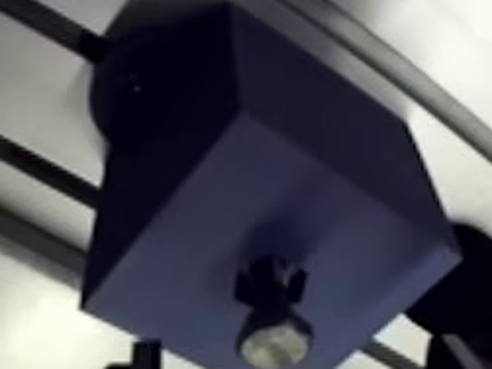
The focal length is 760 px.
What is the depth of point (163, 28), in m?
0.220
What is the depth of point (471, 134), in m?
0.249
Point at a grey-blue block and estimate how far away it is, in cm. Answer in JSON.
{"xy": [259, 203], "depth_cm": 17.9}
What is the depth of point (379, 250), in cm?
18.7
